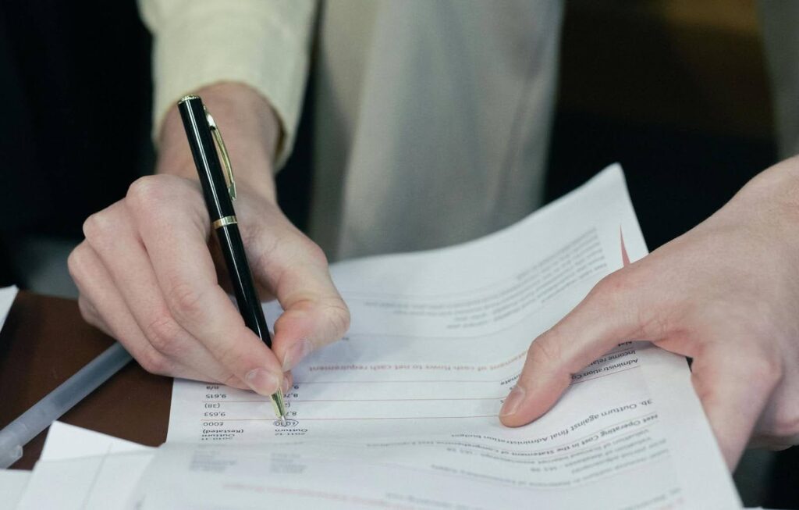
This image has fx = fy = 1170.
Of the gold pen clip at (224, 155) and the black ballpoint pen at (225, 215), the object with the longer maximum extent is the black ballpoint pen.
For the black ballpoint pen at (225, 215), the width is 0.4 inches.
Between the black ballpoint pen at (225, 215) and the gold pen clip at (224, 155), the distance is 1.2 inches.
The scene depth at the black ballpoint pen at (225, 215) is 17.4 inches.
From where the picture was taken, the gold pen clip at (224, 155) is about 18.1 inches away.
